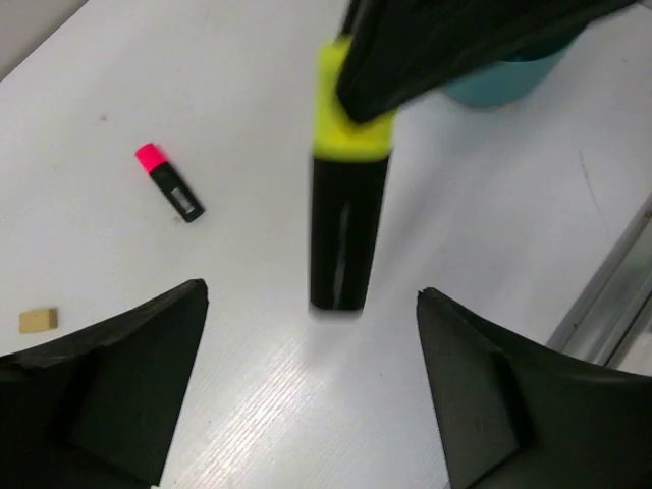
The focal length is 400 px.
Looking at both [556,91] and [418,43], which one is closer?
[418,43]

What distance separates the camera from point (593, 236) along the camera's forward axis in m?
0.424

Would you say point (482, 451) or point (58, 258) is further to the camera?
point (58, 258)

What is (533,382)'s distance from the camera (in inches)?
2.60

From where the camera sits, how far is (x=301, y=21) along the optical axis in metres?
0.499

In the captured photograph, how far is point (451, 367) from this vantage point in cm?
10.8

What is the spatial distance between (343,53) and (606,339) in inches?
16.65

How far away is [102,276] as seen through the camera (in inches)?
17.18

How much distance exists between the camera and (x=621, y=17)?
0.481 meters

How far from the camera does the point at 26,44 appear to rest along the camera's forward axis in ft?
1.679

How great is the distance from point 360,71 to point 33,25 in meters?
0.586

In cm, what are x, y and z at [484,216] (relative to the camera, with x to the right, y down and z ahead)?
(17.2, -3.4, 43.3)

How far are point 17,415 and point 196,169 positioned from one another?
16.84 inches

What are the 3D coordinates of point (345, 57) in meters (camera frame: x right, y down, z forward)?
(0.006, -0.059, 0.123)

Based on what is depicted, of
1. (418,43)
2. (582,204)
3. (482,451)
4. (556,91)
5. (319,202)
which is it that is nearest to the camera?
(482,451)

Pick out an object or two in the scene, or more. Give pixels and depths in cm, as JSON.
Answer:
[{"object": "pink-capped highlighter", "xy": [170, 183], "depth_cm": 44.3}, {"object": "yellow-capped highlighter", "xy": [345, 224], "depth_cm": 15.3}]

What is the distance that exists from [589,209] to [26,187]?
0.638 meters

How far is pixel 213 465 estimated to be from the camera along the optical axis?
0.389 m
